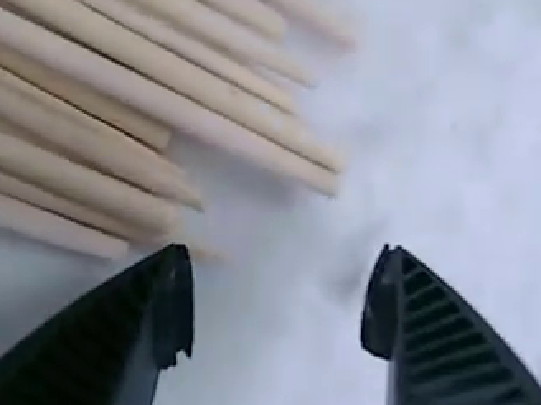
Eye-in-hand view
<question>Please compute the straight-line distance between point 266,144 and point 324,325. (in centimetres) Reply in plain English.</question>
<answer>As the crow flies, point 266,144 to point 324,325 is 3.8 cm.</answer>
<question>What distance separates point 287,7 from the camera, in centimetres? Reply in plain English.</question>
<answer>Along the camera's viewing axis, point 287,7 is 14.1 cm out.</answer>
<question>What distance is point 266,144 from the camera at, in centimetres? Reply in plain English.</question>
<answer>Looking through the camera, point 266,144 is about 14.1 cm away.</answer>
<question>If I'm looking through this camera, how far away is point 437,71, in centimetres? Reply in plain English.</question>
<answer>The depth of point 437,71 is 14.8 cm.</answer>
